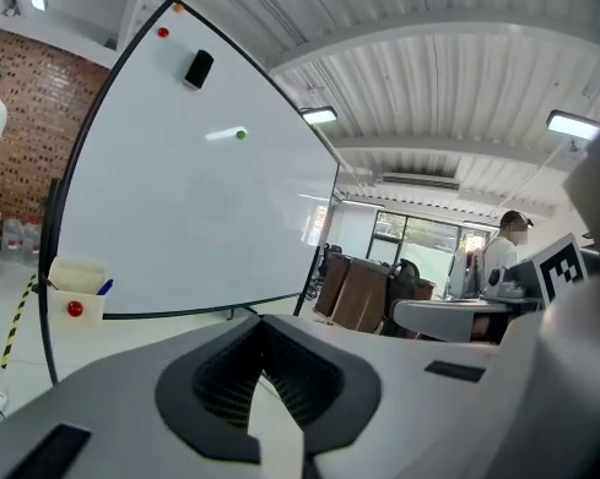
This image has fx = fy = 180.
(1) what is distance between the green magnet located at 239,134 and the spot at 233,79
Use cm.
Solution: It's about 19.0 centimeters.
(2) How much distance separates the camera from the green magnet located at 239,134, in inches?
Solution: I'd estimate 21.0 inches.
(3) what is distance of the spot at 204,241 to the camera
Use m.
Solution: Looks like 0.533 meters.
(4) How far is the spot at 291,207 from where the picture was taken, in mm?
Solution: Approximately 880 millimeters.
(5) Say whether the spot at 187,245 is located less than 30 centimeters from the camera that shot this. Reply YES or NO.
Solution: NO
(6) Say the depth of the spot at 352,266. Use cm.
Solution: I'd say 255.9 centimeters.
